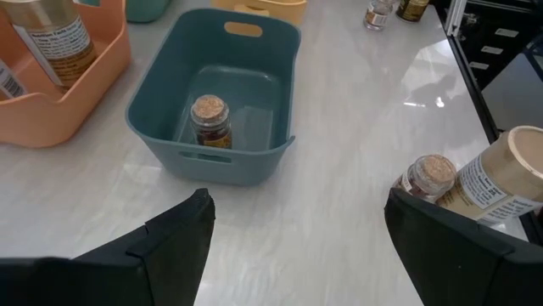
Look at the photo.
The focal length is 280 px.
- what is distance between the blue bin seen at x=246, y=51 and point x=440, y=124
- ~0.283 meters.
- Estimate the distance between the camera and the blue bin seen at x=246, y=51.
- ~0.359 meters.
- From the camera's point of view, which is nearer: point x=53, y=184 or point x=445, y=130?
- Point x=53, y=184.
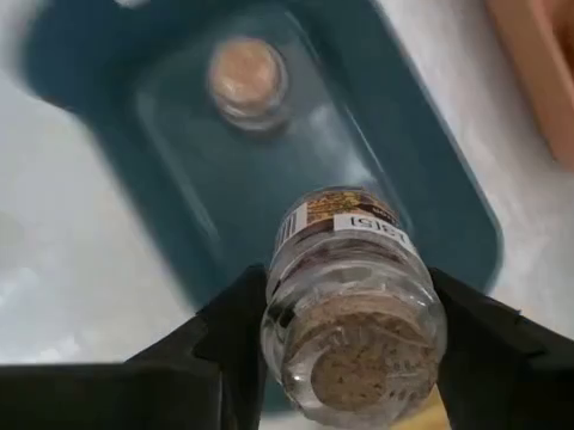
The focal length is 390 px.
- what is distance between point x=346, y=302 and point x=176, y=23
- ~0.201 meters.
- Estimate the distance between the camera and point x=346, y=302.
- ~0.074 meters.
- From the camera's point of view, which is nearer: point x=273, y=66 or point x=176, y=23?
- Point x=273, y=66.
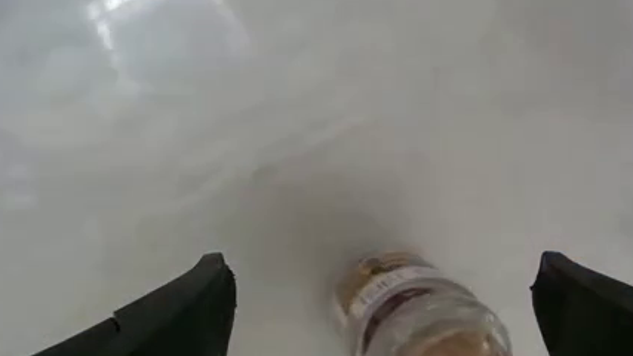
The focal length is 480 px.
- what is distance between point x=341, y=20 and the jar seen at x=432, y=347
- ~0.096 meters.
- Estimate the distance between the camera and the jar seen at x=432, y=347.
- ~0.108 meters.
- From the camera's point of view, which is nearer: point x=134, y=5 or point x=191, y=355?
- Point x=191, y=355.
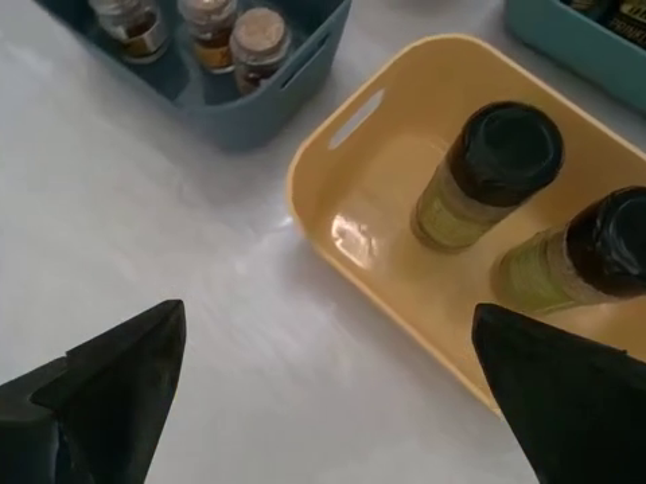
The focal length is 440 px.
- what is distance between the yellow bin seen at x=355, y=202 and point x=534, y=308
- ~0.121 meters.
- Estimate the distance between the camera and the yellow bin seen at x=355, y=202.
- ~0.290 meters.
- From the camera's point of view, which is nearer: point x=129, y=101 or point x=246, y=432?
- Point x=246, y=432.
